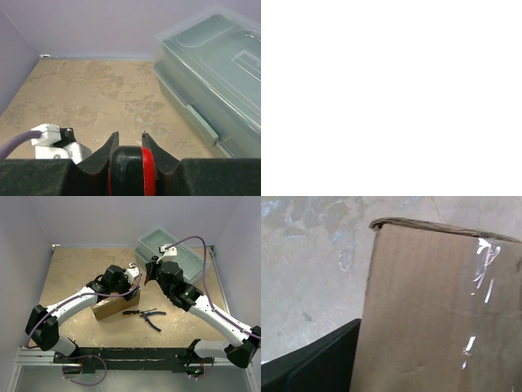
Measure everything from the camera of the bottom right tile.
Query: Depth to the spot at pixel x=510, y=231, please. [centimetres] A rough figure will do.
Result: 29 centimetres
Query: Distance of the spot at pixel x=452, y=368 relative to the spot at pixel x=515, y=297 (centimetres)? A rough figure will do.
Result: 3 centimetres
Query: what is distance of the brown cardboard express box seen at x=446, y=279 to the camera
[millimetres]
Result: 114 millimetres
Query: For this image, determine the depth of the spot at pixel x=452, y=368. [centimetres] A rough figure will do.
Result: 11 centimetres
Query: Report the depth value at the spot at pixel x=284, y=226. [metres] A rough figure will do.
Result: 0.33 metres
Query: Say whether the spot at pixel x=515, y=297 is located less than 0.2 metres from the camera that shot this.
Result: yes
